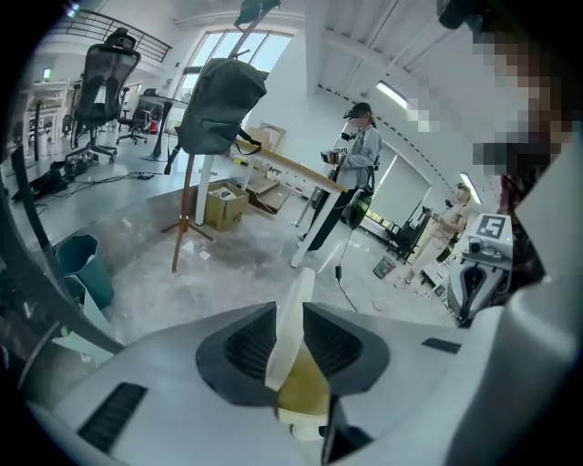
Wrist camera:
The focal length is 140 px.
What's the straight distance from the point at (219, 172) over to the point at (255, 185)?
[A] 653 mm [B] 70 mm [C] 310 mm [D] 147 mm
A
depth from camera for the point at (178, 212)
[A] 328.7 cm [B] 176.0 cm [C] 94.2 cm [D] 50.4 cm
C
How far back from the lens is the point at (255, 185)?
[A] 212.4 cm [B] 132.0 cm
A
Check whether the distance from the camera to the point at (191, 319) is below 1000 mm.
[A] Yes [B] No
A
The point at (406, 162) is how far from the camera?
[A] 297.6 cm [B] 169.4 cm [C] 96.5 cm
A
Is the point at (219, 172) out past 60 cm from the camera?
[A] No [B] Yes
B
